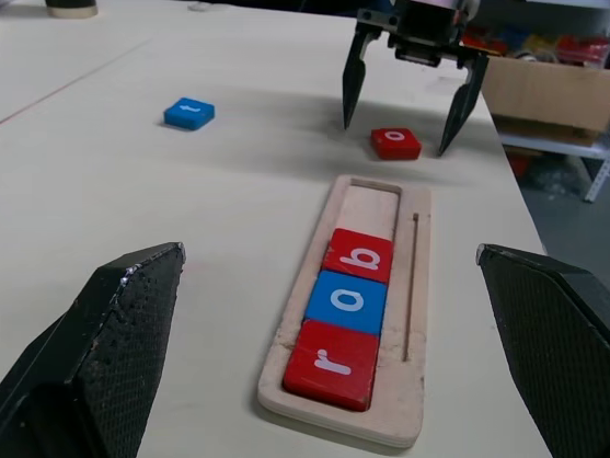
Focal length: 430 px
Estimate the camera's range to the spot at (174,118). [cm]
32.9 cm

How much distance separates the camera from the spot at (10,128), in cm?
30.8 cm

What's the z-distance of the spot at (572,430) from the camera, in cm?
7.1 cm

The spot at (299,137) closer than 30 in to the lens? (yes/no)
yes

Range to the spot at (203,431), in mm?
148 mm

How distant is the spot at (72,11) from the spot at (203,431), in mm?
614 mm

